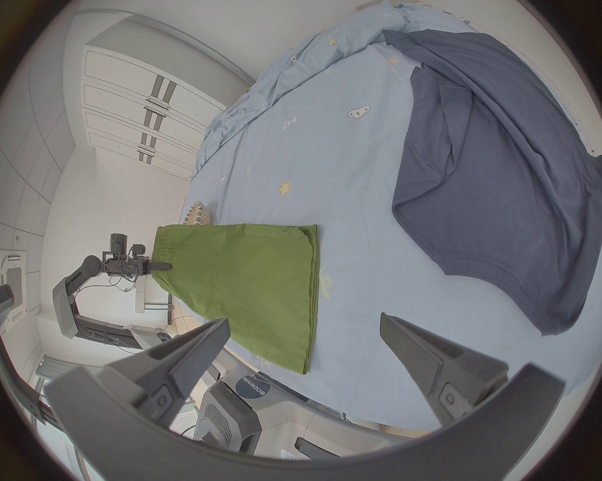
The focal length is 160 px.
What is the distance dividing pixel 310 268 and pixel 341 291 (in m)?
0.066

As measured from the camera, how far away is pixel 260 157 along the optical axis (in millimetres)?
480

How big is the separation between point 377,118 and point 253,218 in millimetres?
372

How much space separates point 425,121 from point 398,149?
7.4 cm

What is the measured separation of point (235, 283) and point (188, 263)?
0.160 metres

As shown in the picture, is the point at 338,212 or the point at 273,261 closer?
the point at 338,212

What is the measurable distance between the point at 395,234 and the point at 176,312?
3877 mm

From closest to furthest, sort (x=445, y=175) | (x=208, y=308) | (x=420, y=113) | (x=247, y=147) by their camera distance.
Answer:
(x=445, y=175) < (x=420, y=113) < (x=208, y=308) < (x=247, y=147)

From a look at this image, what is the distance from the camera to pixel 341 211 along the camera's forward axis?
26.6 cm

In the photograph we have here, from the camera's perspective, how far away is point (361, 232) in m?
0.237

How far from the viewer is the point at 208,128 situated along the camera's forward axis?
1.062 m

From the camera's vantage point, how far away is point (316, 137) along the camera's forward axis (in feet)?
1.115

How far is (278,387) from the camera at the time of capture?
0.901ft

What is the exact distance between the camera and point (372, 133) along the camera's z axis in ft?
0.829

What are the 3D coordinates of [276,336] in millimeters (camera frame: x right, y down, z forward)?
(-45, 181, 280)

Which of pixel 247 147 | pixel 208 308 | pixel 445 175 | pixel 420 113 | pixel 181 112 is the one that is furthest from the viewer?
pixel 181 112

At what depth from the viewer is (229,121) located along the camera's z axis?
27.99 inches

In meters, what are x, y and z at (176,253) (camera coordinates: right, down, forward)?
(-0.355, 0.034, 0.398)

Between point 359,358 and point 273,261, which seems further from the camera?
point 273,261

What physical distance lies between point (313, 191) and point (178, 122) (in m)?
1.744

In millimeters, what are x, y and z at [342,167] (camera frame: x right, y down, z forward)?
(78, -138, 282)

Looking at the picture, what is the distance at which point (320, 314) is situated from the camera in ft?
0.823

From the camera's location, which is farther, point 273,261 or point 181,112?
point 181,112
